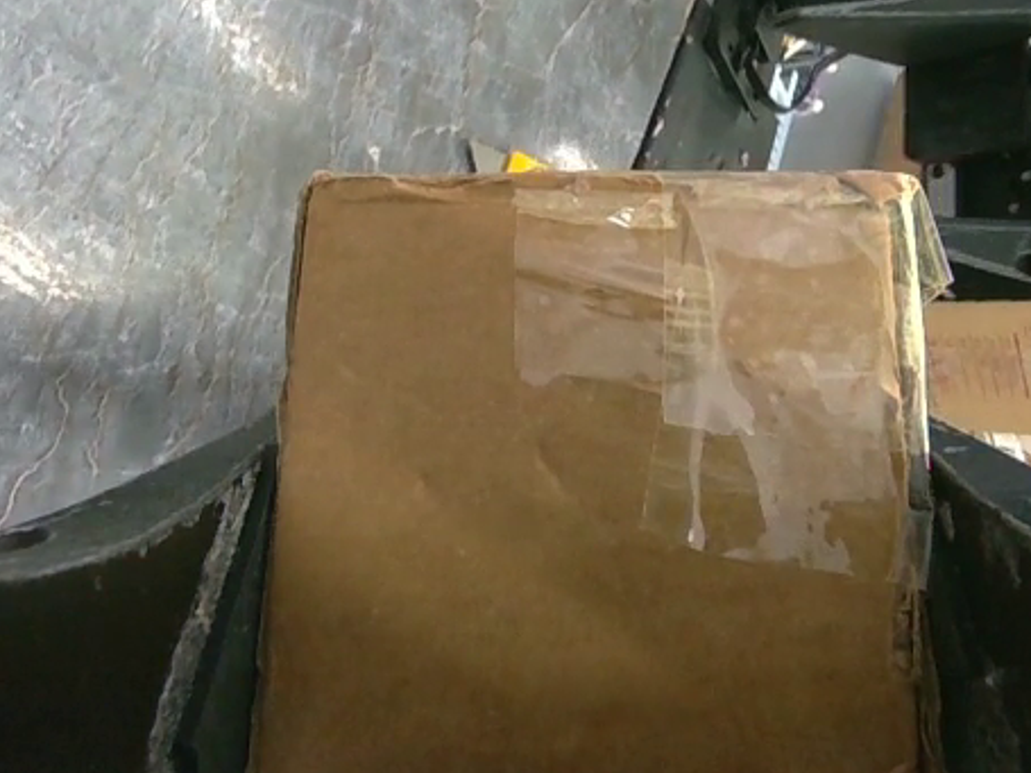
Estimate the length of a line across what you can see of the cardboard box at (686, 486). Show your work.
True span ≈ 7.5 cm
Endpoints: (279, 486), (925, 486)
Apparent span = 925 - 279 = 646 px
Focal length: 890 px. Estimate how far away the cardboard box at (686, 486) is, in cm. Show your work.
Distance from the camera = focal length * true span / apparent span = 890 * 7.5 / 646 = 10.3 cm
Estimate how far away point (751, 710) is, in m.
0.10
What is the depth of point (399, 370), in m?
0.10
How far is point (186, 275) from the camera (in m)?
0.23
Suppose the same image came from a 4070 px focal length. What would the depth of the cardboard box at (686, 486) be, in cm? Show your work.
Distance from the camera = focal length * true span / apparent span = 4070 * 7.5 / 646 = 47.3 cm
